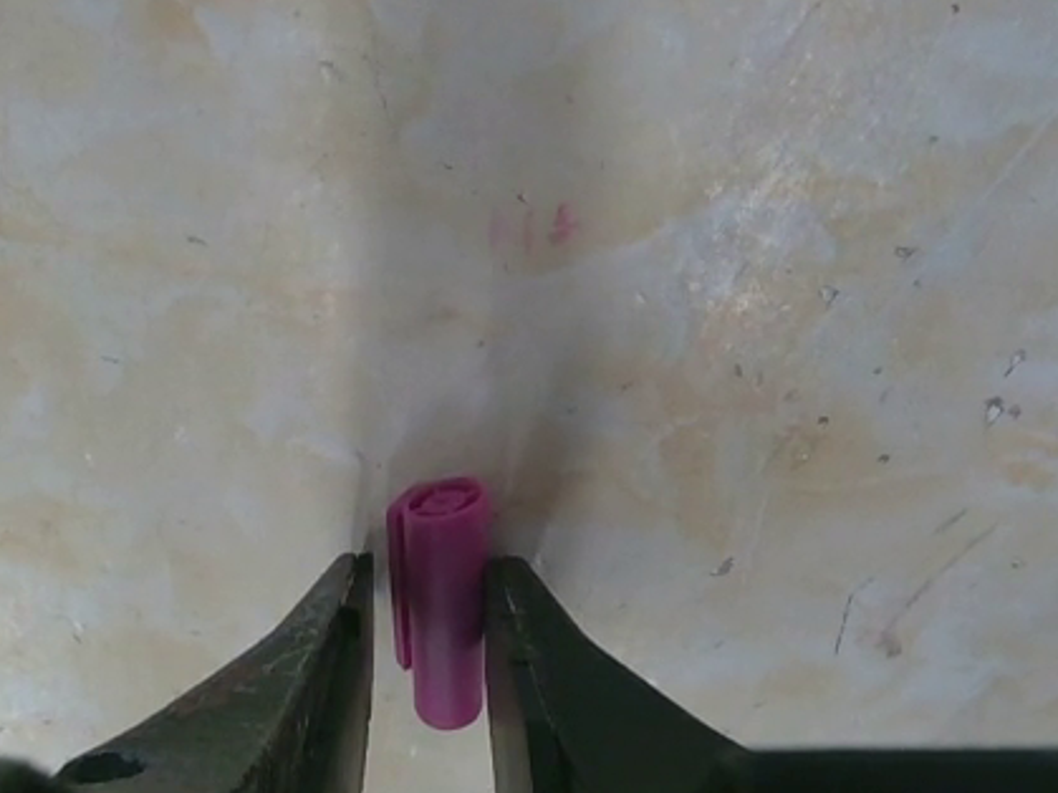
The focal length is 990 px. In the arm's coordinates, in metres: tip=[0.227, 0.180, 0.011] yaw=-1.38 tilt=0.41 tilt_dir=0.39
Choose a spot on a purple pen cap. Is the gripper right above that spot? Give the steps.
Purple pen cap: at (438, 521)
Where the gripper would land: (432, 564)
Error right in the picture: about 0.001 m
Error up in the picture: about 0.012 m
Picture right, in the arm's axes = (cos(yaw), sin(yaw)) = (cos(-1.38), sin(-1.38)) = (0.190, -0.982)
Picture up, in the arm's axes = (-sin(yaw), cos(yaw)) = (0.982, 0.190)
Move = error right * picture right + error up * picture up = 0.001 * (0.190, -0.982) + 0.012 * (0.982, 0.190) = (0.012, 0.001) m
New position = tip + move = (0.227, 0.180) + (0.012, 0.001) = (0.239, 0.181) m
Distance to move = sqrt(0.012^2 + 0.001^2) = 0.012 m
Lined up (within 0.02 m)? 0.012 < 0.02, so yes
